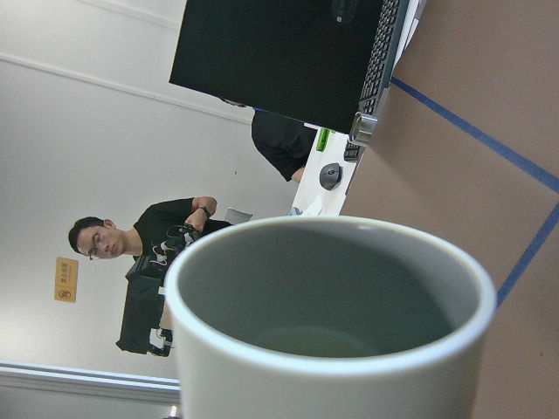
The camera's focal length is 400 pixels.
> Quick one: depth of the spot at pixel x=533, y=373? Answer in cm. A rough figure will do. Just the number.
31
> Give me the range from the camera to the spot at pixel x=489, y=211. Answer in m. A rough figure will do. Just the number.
0.39
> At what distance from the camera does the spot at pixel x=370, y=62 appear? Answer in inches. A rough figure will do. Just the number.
30
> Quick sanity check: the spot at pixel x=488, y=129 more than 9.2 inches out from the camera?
yep
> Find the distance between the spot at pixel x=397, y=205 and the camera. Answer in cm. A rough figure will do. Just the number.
57
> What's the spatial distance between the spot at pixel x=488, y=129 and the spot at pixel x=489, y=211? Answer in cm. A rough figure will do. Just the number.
9
